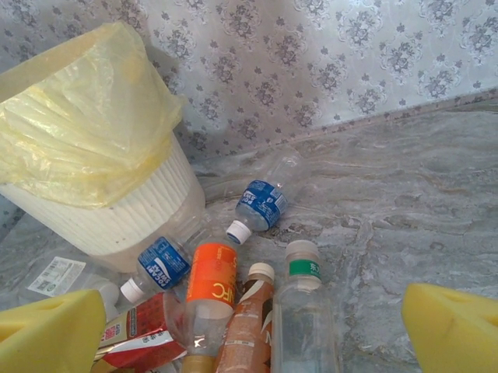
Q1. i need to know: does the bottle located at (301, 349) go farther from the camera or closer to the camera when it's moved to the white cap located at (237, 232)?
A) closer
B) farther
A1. B) farther

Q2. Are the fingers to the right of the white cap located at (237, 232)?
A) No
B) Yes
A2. B) Yes

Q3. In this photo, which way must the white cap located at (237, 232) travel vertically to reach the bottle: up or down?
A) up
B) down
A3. B) down

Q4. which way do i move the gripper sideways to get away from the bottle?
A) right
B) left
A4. B) left

